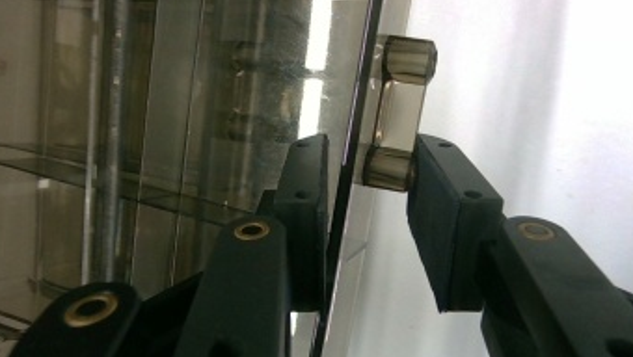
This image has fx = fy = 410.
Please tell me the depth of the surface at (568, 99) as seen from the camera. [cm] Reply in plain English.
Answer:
Depth: 15.3 cm.
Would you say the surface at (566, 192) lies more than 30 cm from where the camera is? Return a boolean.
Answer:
False
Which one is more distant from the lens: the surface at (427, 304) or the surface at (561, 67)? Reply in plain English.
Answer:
The surface at (427, 304), it's more distant.
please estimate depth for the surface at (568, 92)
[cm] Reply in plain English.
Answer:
It's roughly 15.3 cm from the lens.
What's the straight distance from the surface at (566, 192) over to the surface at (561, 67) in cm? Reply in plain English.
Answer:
~5.0 cm
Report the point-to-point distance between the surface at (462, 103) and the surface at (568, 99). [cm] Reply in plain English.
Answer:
4.0 cm
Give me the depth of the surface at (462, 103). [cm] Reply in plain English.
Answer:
Around 16.9 cm.
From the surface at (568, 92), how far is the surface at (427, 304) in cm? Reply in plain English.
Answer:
Approximately 10.8 cm.
